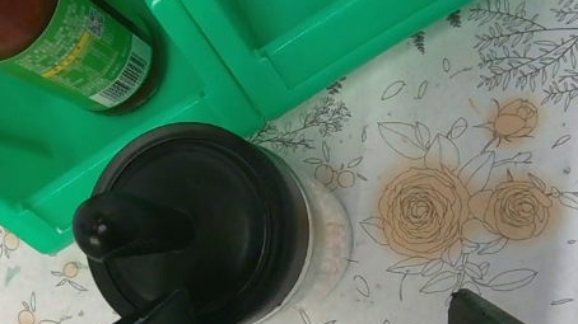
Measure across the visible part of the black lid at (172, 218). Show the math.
Real span ≈ 6.4 cm
Edges: (103, 172), (285, 295)
Span in pixels = √((285 - 103)² + (295 - 172)²) = 220 px
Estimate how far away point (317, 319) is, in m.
0.256
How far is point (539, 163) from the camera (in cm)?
23.9
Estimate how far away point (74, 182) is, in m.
0.235
